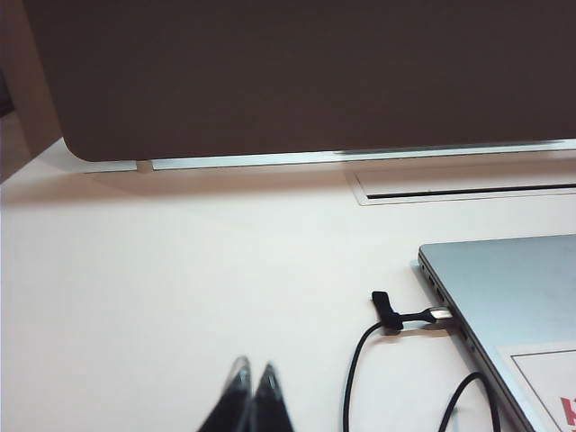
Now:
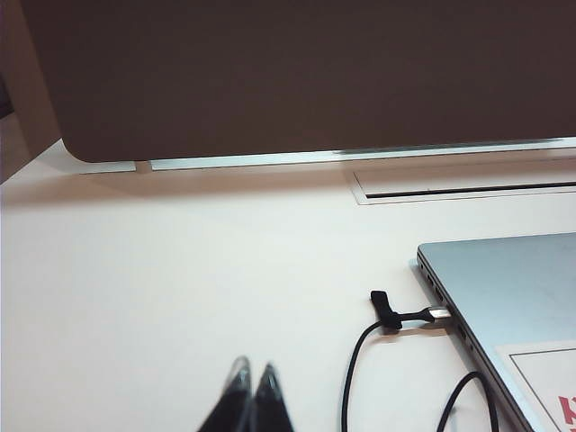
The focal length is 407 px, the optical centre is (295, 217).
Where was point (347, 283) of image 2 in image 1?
[348, 283]
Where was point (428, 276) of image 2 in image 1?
[430, 277]
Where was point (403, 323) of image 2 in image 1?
[404, 324]
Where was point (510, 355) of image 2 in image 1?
[512, 356]
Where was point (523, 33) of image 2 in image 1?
[524, 35]
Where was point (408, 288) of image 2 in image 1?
[408, 289]
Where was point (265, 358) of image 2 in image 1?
[265, 358]
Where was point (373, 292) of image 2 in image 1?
[374, 293]
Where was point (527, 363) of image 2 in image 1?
[529, 364]
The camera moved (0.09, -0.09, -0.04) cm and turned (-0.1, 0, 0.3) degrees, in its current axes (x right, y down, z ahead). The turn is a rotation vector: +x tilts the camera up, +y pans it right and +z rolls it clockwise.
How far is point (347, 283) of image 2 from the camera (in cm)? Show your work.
Match in image 1: (348, 283)
Lens distortion: small
Without the rotation = (348, 283) rotated by (0.1, 0, -0.3) degrees = (348, 282)
Parallax in x = 348 - 347 = 1 px, too small to triangulate
Depth by eye: about 37.7 cm
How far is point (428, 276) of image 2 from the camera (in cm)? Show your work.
Match in image 1: (430, 277)
Lens distortion: small
Without the rotation = (430, 277) rotated by (0.1, 0, -0.3) degrees = (430, 276)
Parallax in x = 430 - 428 = 2 px, too small to triangulate
Depth by eye: about 36.3 cm
